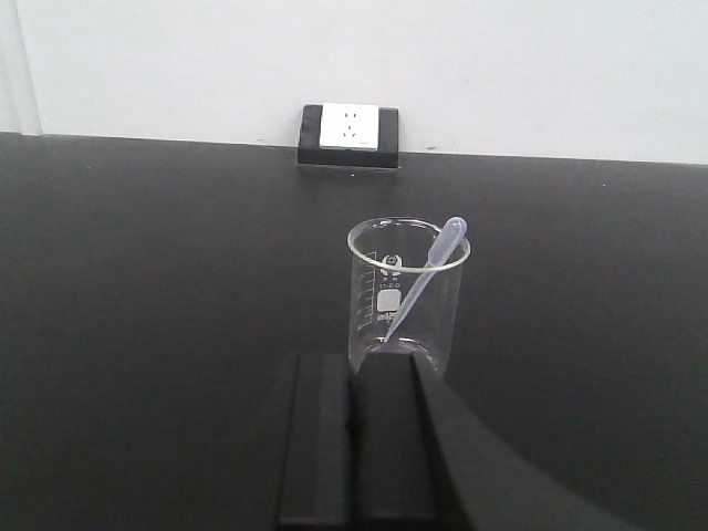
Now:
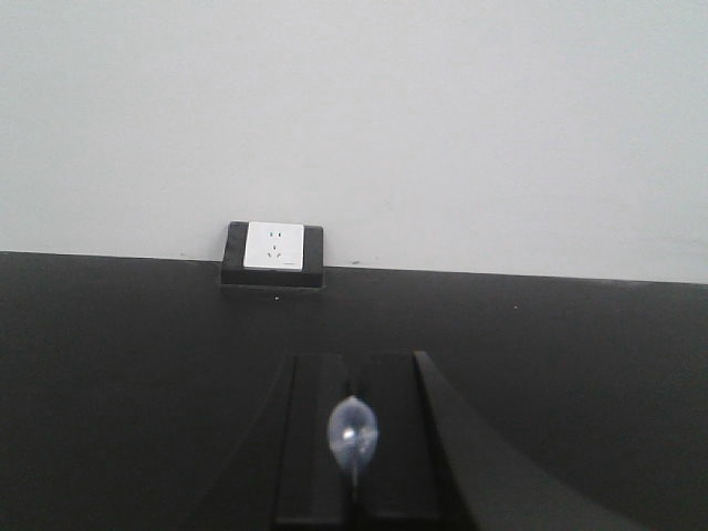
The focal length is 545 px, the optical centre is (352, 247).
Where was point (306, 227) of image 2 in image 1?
[381, 109]
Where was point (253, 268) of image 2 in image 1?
[329, 147]
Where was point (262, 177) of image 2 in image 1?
[337, 56]
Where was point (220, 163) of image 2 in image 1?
[295, 41]
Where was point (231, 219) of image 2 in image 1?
[306, 102]
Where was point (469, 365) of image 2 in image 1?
[553, 231]
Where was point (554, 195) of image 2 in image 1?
[653, 68]
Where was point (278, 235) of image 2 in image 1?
[353, 115]
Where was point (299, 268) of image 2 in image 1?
[374, 147]
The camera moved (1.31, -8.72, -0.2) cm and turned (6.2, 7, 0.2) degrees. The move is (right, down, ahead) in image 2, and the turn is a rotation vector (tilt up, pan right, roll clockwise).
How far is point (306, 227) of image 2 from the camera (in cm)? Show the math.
In image 1: (381, 109)
Lens distortion: small
With the camera's turn undone = (381, 109) rotated by (-6.2, -7, -0.2) degrees = (314, 170)
Shift in y = 170 - 227 = -57 px
Pixels from centre = 170 - 247 = -77 px
Depth = (focal length * move down - pixels from centre * move ahead) / shift = (545 * (-8.72) - (-77) * (-0.2)) / (-57) = (-4752.4 - 15.4) / (-57) = -4767.8 / (-57) = 83.6 cm
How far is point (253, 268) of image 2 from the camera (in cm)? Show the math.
In image 1: (329, 147)
Lens distortion: small
With the camera's turn undone = (329, 147) rotated by (-6.2, -7, -0.2) degrees = (262, 206)
Shift in y = 206 - 268 = -62 px
Pixels from centre = 206 - 247 = -41 px
Depth = (focal length * move down - pixels from centre * move ahead) / shift = (545 * (-8.72) - (-41) * (-0.2)) / (-62) = (-4752.4 - 8.2) / (-62) = -4760.6 / (-62) = 76.8 cm
